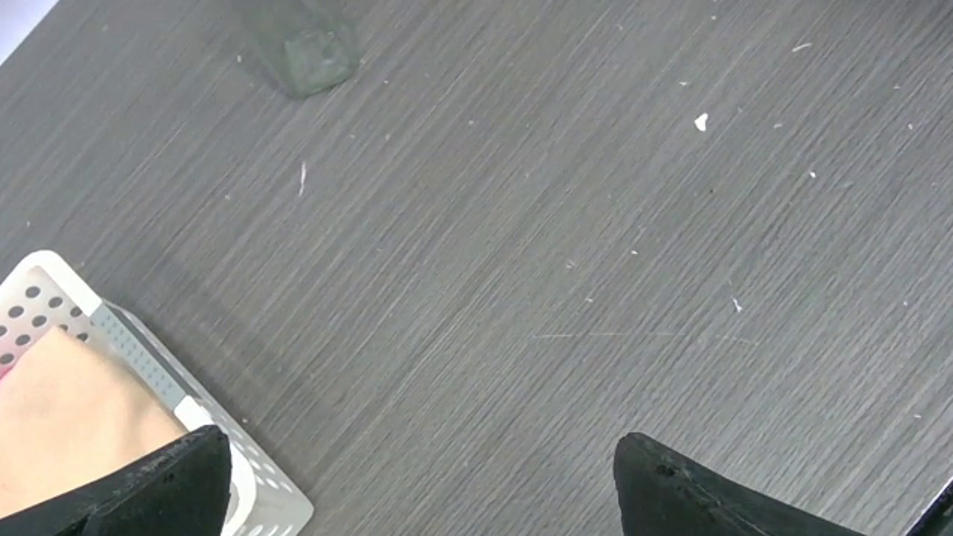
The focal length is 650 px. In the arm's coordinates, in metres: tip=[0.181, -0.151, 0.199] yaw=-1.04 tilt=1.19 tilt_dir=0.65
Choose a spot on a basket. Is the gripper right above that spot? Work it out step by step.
Basket: pixel (44, 299)
Going straight down, the gripper lands at: (539, 503)
Gap right in the image ≈ -0.270 m
Gap up in the image ≈ 0.118 m
Image right, in the arm's axes = (cos(yaw), sin(yaw)) = (cos(-1.04), sin(-1.04)) = (0.506, -0.862)
Image up, in the arm's axes = (-sin(yaw), cos(yaw)) = (0.862, 0.506)
Move = gap right × image right + gap up × image up = -0.270 × (0.506, -0.862) + 0.118 × (0.862, 0.506) = (-0.035, 0.292) m
New position = tip + move = (0.181, -0.151) + (-0.035, 0.292) = (0.146, 0.141) m
Length of the move = √((-0.035)² + 0.292²) = 0.294 m
Lined up (within 0.02 m)? 0.294 ≥ 0.02, so no
